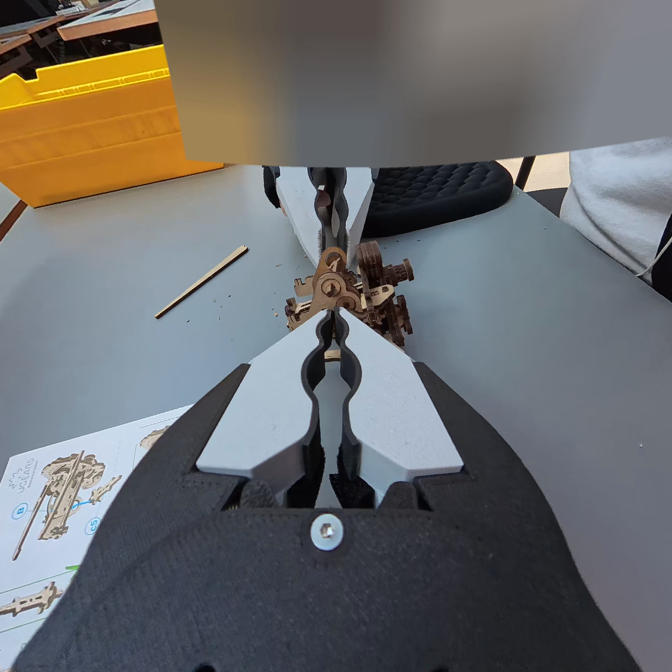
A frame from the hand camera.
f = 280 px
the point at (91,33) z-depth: 41.4 inches
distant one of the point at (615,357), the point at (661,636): the point at (615,357)
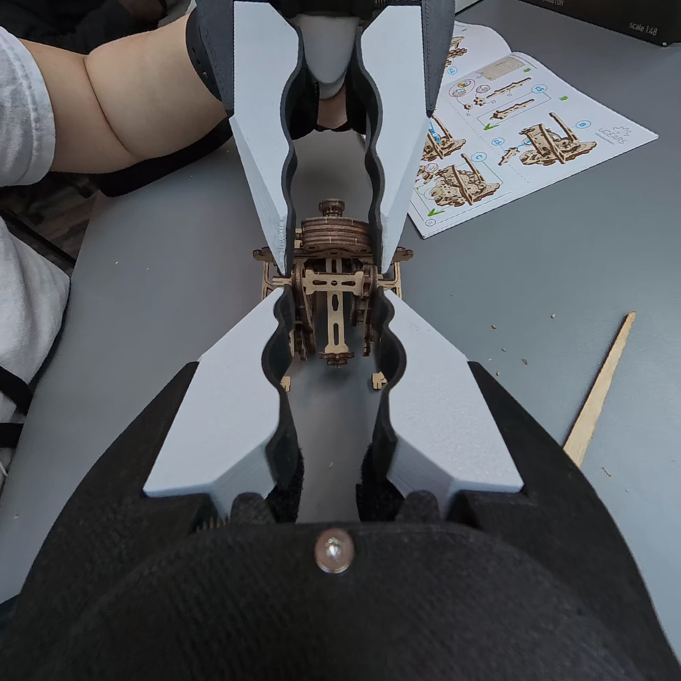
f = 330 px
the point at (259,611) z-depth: 1.8 inches
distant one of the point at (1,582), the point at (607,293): the point at (1,582)
